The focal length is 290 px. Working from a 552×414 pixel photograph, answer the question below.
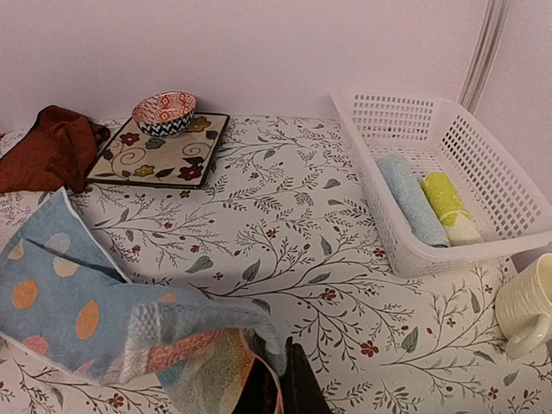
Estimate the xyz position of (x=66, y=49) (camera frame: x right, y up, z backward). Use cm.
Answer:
(-43.3, 31.9, -43.7)

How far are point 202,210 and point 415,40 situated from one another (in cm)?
47.3

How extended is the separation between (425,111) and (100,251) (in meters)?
0.57

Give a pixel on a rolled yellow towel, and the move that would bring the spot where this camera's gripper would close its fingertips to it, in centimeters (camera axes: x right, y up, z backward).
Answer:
(448, 202), offset (22.1, 5.6, -24.4)

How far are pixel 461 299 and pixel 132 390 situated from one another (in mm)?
379

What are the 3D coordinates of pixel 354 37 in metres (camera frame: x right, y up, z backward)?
(0.137, 0.296, -0.451)

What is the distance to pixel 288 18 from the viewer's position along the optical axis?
1.419 ft

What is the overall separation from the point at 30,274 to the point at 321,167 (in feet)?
1.47

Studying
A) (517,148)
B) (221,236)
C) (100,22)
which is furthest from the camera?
(100,22)

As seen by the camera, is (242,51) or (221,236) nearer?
(221,236)

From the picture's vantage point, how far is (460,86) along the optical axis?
1.608ft

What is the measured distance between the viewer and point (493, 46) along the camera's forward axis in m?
0.40

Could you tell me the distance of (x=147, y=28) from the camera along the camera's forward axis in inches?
17.07

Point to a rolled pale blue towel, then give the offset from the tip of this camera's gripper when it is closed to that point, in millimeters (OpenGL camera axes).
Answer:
[410, 194], offset (159, 65, -236)

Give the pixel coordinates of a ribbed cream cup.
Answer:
[530,302]

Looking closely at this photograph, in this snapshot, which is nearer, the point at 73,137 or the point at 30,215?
the point at 30,215

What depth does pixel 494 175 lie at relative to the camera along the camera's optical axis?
37.1 centimetres

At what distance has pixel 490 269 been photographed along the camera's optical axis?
330mm

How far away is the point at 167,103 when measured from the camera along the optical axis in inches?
20.03

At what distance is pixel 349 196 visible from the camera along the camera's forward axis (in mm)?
420
